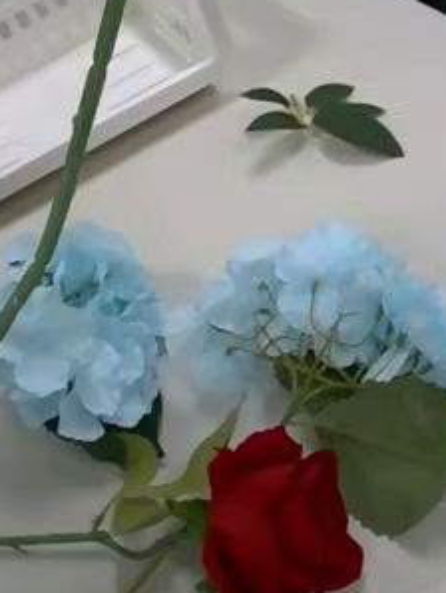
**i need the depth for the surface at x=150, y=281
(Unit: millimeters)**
601mm

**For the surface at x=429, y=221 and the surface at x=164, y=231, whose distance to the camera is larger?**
The surface at x=164, y=231

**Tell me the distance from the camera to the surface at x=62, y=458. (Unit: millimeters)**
508mm

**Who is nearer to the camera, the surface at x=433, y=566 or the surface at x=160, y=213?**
The surface at x=433, y=566

